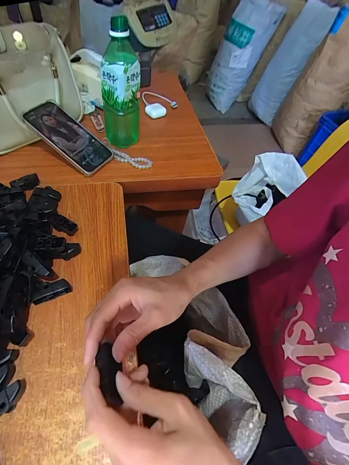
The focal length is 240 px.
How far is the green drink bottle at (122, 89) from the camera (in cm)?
45.2
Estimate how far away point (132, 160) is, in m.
0.469
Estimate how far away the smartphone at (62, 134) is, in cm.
46.5
